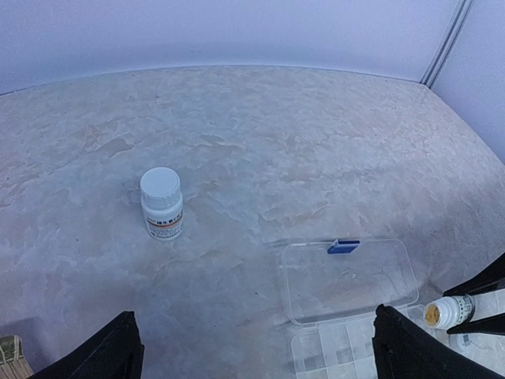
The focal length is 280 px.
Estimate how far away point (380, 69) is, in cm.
62.3
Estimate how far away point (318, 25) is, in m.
0.485
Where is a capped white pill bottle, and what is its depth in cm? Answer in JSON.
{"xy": [162, 202], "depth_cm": 18.8}
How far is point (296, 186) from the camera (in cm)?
29.3
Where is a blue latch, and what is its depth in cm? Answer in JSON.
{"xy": [342, 246], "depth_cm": 23.9}
